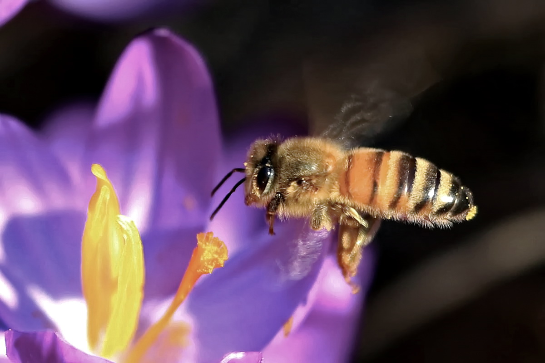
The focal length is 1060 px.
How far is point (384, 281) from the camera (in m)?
0.084
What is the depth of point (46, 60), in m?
0.086
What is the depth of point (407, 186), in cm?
5.7
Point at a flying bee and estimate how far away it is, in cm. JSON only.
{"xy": [346, 166], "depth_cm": 5.8}
